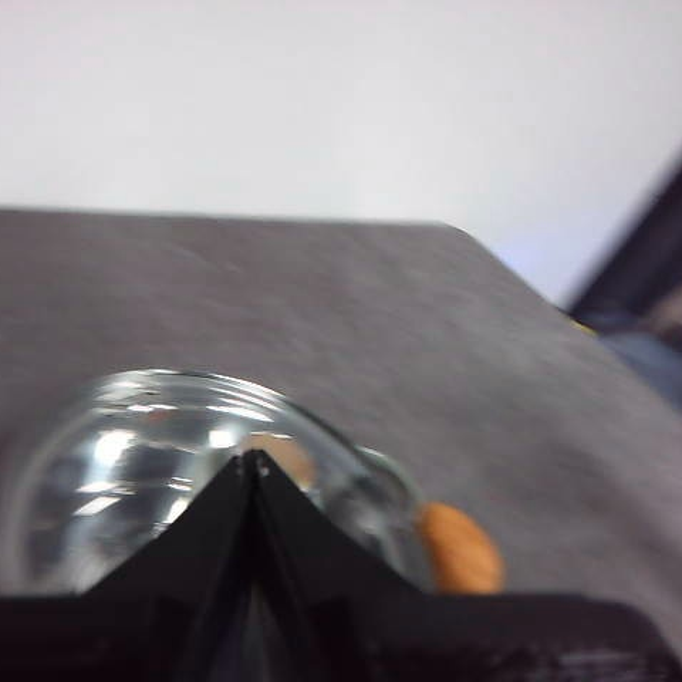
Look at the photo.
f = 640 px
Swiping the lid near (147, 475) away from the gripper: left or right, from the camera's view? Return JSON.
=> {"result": "left"}
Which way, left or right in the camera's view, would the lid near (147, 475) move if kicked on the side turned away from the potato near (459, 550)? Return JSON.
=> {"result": "right"}
